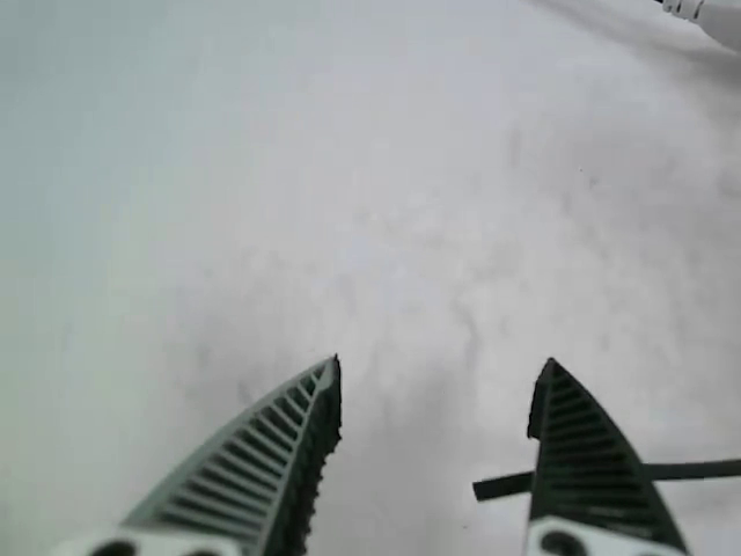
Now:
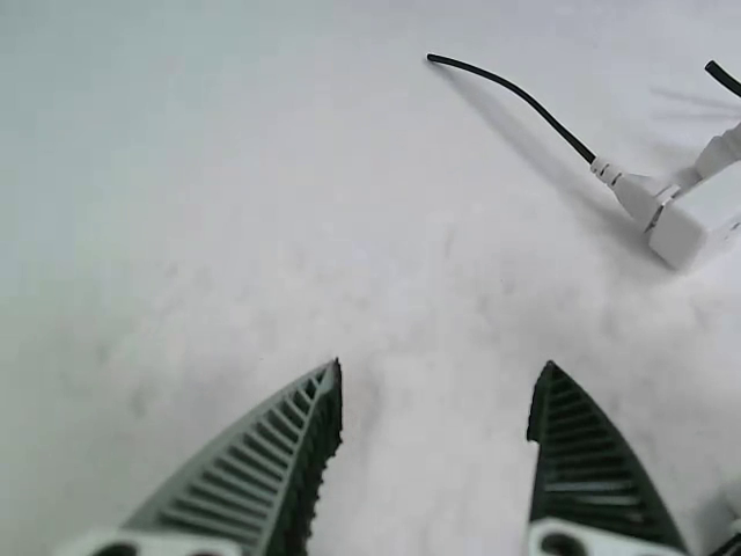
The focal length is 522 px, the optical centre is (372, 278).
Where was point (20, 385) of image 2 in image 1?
[137, 394]
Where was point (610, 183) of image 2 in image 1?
[692, 17]
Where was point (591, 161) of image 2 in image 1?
[661, 1]
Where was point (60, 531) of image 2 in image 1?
hidden
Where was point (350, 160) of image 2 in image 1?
[387, 89]
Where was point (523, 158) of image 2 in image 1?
[581, 20]
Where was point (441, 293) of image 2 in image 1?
[517, 201]
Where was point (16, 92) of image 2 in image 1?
[69, 128]
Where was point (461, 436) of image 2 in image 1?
[573, 349]
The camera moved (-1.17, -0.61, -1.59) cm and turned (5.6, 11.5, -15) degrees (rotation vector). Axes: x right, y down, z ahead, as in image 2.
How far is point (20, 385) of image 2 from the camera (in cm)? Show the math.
In image 1: (137, 394)
Lens distortion: small
Corrected for the turn = (137, 394) rotated by (-5.6, -11.5, 15) degrees = (-44, 377)
Disparity in x = -44 - 20 = -64 px
Pixels from centre = -44 - 372 = -416 px
Depth = (focal length · move right - pixels from centre · move ahead) / disparity = (522 · (-1.17) - (-416) · (-1.59)) / (-64) = (-610.74 - 661.44) / (-64) = -1272.18 / (-64) = 19.9 cm
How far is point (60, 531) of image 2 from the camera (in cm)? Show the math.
In image 1: hidden, so can't triangulate
Depth by eye ≈ 17.0 cm
